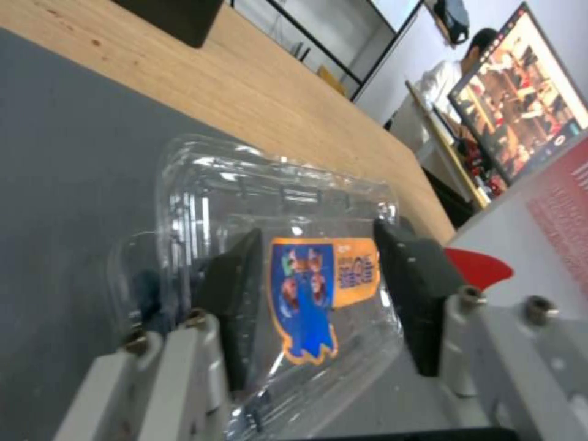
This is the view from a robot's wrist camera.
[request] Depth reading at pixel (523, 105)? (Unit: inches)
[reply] The depth is 49.2 inches.
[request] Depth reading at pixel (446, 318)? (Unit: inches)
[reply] The depth is 3.1 inches.
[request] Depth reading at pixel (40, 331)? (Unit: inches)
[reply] The depth is 5.1 inches.
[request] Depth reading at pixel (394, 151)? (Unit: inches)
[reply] The depth is 27.5 inches.
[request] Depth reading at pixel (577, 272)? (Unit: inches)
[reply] The depth is 11.9 inches.
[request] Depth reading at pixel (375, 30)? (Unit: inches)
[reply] The depth is 121.0 inches.
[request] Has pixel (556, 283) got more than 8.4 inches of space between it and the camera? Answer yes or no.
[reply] yes
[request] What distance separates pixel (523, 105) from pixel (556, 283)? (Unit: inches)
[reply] The distance is about 48.9 inches.
